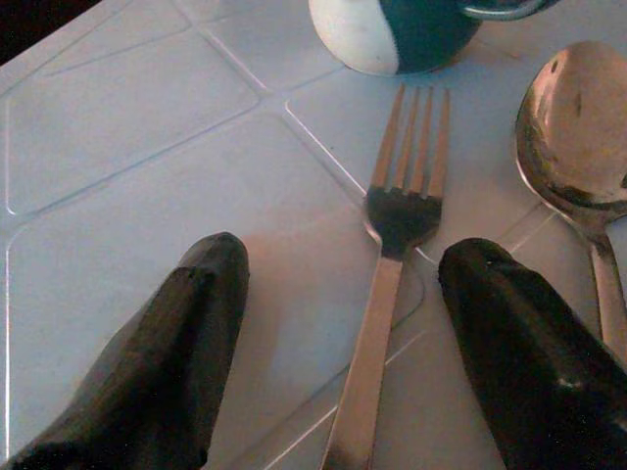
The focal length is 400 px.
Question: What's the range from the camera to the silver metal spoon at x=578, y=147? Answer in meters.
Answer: 0.115

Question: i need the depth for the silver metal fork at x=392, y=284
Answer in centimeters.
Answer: 10.1

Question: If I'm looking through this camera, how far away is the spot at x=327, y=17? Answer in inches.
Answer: 5.9

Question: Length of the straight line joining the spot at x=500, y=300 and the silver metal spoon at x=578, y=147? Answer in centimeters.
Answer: 7.1

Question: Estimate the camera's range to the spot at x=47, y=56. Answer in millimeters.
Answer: 183

